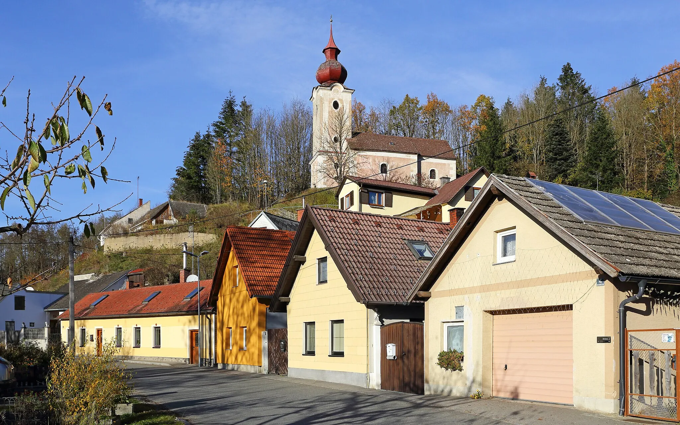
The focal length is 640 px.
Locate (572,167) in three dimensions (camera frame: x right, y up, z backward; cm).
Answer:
(2196, 422, -6003)

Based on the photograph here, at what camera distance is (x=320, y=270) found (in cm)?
2342

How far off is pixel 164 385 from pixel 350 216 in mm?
8846

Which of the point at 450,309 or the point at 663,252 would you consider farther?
the point at 450,309

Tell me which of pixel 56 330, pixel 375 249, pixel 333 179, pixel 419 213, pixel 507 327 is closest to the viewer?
pixel 507 327

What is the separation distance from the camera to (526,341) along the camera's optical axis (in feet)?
49.0

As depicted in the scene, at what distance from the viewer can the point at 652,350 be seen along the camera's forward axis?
12055mm

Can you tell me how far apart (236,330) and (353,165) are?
44.7m

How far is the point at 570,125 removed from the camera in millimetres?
66562

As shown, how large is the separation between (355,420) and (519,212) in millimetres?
6210

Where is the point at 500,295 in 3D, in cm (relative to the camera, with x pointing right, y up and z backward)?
(390, -200, -1543)

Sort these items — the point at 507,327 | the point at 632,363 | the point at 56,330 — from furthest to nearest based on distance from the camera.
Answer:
the point at 56,330
the point at 507,327
the point at 632,363

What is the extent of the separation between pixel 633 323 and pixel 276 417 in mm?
7442

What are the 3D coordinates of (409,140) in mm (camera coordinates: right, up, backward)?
(8559, 8886, -78250)

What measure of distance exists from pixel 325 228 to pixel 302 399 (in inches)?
269

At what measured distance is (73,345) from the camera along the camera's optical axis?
12.8m

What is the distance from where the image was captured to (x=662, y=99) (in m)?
54.0

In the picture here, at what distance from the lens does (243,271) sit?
28297mm

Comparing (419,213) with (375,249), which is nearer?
(375,249)

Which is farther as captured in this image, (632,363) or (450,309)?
(450,309)

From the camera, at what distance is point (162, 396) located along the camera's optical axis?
18.4 meters

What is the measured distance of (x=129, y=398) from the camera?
15461mm

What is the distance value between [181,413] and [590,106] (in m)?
63.5
